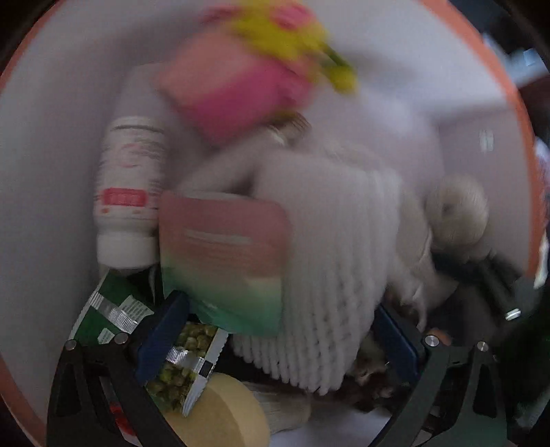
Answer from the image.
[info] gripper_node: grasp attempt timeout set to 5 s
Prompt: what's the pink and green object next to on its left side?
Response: it's next to a small white bottle with a red and white label.

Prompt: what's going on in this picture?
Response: a gripper with dark fingers is reaching into a light-coloured container with an orange rim, full of mixed small items like a white bottle, a ribbed white cloth and a pink and green object.

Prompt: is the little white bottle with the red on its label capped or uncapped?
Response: capped

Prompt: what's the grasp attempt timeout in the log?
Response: 5 s

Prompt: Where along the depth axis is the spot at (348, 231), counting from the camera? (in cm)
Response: 8.7 centimeters

